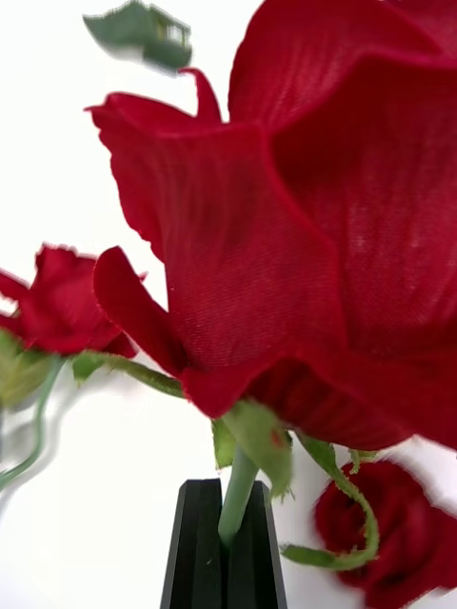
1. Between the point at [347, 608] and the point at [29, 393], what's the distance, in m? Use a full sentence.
As the crow flies, the point at [347, 608] to the point at [29, 393] is 0.260 m.
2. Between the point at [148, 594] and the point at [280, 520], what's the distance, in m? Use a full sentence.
As the crow flies, the point at [148, 594] to the point at [280, 520] is 0.095 m.
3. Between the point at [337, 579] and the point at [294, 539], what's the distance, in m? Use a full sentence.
As the crow flies, the point at [337, 579] to the point at [294, 539] is 0.040 m.
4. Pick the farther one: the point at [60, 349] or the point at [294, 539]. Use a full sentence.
Out of the point at [60, 349] and the point at [294, 539], the one further from the camera is the point at [294, 539].
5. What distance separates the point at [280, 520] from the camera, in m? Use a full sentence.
The camera sees the point at [280, 520] at a depth of 0.257 m.
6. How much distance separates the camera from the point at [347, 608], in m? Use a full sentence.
In this image, the depth of the point at [347, 608] is roughly 0.252 m.
